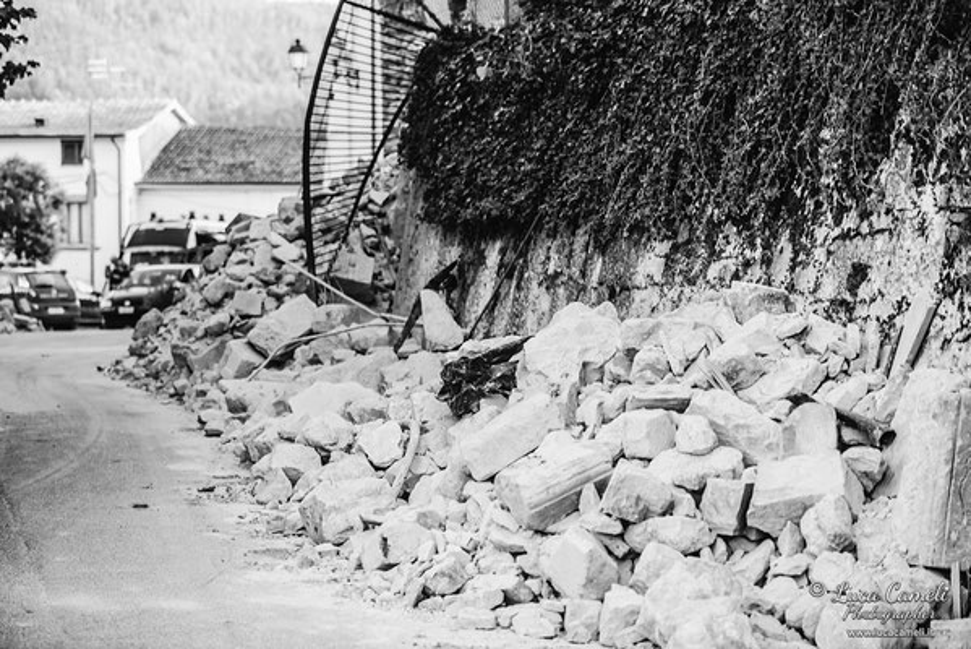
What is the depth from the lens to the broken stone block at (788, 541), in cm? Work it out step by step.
Edge pixels: (790, 520), (790, 556)
True span across the view ≈ 18.5 cm
Span in pixels = 556 - 520 = 36 px
Focal length ≈ 1470 px
Depth = focal length × true span / span in pixels = 1470 × 18.5 / 36 = 755.4 cm
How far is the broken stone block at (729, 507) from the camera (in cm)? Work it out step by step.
Edge pixels: (725, 479), (725, 536)
True span across the view ≈ 30.7 cm
Span in pixels = 536 - 479 = 57 px
Depth = focal length × true span / span in pixels = 1470 × 30.7 / 57 = 791.7 cm
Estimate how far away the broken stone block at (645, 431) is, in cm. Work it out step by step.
Edge pixels: (622, 434), (675, 434)
True span across the view ≈ 30.7 cm
Span in pixels = 675 - 622 = 53 px
Depth = focal length × true span / span in pixels = 1470 × 30.7 / 53 = 851.5 cm
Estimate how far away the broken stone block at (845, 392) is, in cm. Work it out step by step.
Edge pixels: (832, 407), (865, 375)
True span across the view ≈ 26.3 cm
Span in pixels = √((865 - 832)² + (407 - 375)²) = 46 px
Depth = focal length × true span / span in pixels = 1470 × 26.3 / 46 = 840.5 cm
